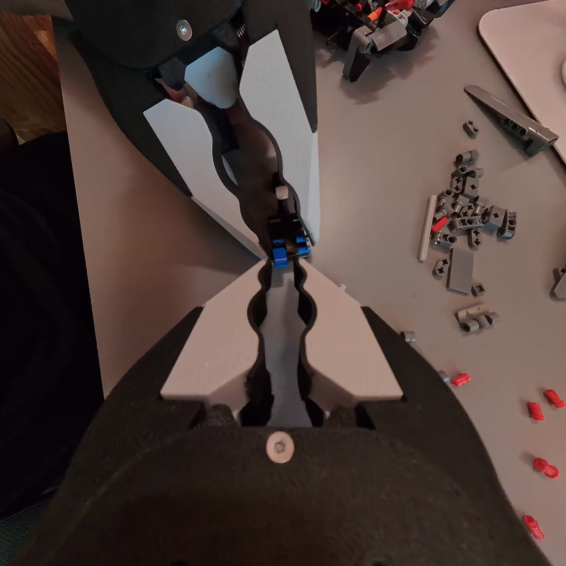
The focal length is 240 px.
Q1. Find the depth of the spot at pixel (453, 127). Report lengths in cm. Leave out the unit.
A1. 20.7

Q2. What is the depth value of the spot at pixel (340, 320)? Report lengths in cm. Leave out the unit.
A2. 8.8

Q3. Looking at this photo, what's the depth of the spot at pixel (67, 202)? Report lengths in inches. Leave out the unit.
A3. 10.7

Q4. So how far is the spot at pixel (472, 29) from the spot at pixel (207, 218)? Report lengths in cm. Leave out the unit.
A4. 32.5

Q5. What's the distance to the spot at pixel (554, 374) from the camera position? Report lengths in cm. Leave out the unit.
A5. 16.1

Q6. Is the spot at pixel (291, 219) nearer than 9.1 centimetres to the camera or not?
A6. Nope.

